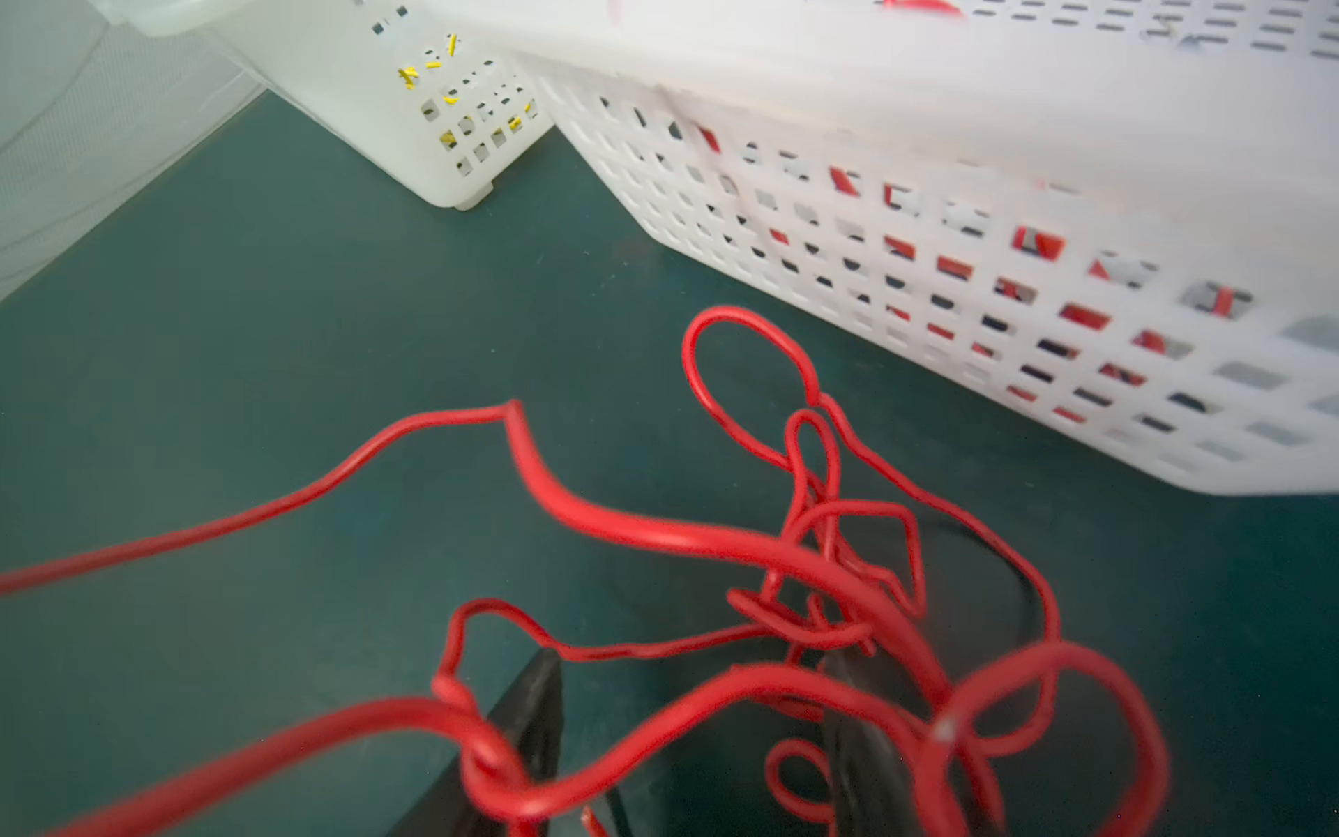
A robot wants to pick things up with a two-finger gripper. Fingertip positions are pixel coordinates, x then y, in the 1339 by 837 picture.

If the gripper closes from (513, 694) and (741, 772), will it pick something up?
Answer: Yes

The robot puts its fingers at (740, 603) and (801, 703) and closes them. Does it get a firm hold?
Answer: No

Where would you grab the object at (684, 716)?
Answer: [[538, 757], [834, 697]]

